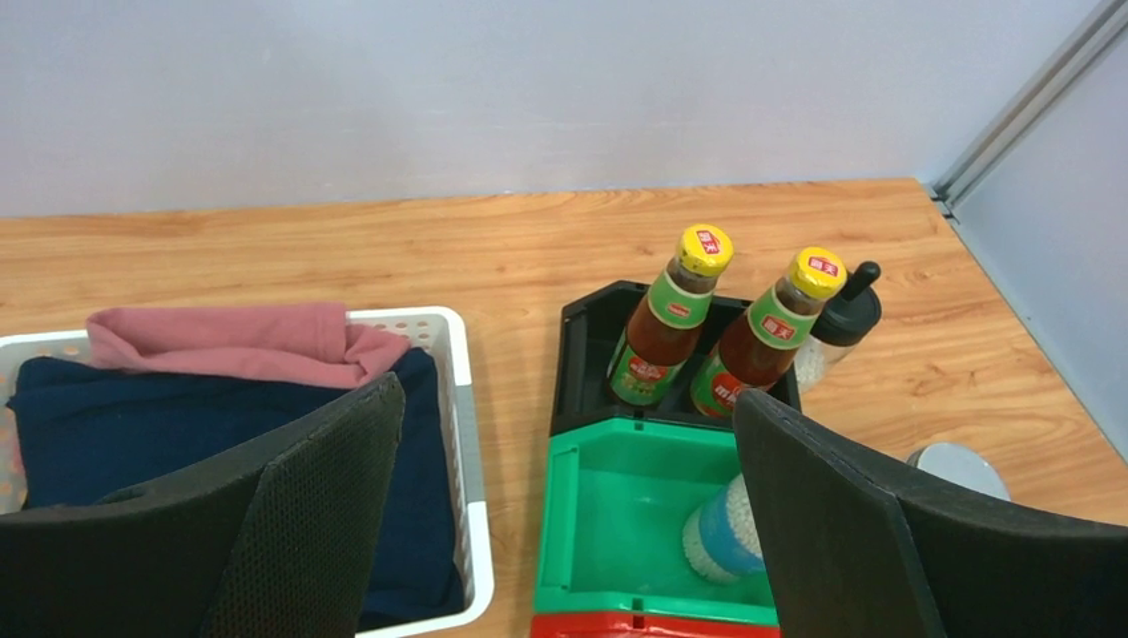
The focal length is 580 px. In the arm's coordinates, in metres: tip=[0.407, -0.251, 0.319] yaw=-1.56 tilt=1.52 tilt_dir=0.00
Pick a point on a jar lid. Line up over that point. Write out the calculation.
Jar lid: at (950, 461)
Spot straight below the gripper: (506, 615)
Offset right in the image ≈ 0.244 m
Offset up in the image ≈ 0.065 m
Image right, in the arm's axes = (cos(yaw), sin(yaw)) = (cos(-1.56), sin(-1.56)) = (0.011, -1.000)
Image up, in the arm's axes = (-sin(yaw), cos(yaw)) = (1.000, 0.011)
Move = offset right × image right + offset up × image up = 0.244 × (0.011, -1.000) + 0.065 × (1.000, 0.011) = (0.068, -0.243) m
Goal = tip + move = (0.407, -0.251) + (0.068, -0.243) = (0.475, -0.494) m
Length of the move = √(0.068² + (-0.243)²) = 0.252 m
Lined up before the move (within 0.02 m)? 0.252 ≥ 0.02, so no
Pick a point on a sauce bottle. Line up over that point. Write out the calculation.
Sauce bottle: at (656, 346)
Spot straight below the gripper: (506, 615)
Offset right in the image ≈ 0.085 m
Offset up in the image ≈ 0.156 m
Image right, in the arm's axes = (cos(yaw), sin(yaw)) = (cos(-1.56), sin(-1.56)) = (0.011, -1.000)
Image up, in the arm's axes = (-sin(yaw), cos(yaw)) = (1.000, 0.011)
Move = offset right × image right + offset up × image up = 0.085 × (0.011, -1.000) + 0.156 × (1.000, 0.011) = (0.157, -0.083) m
Goal = tip + move = (0.407, -0.251) + (0.157, -0.083) = (0.564, -0.334) m
Length of the move = √(0.157² + (-0.083)²) = 0.178 m
Lined up before the move (within 0.02 m)? 0.178 ≥ 0.02, so no
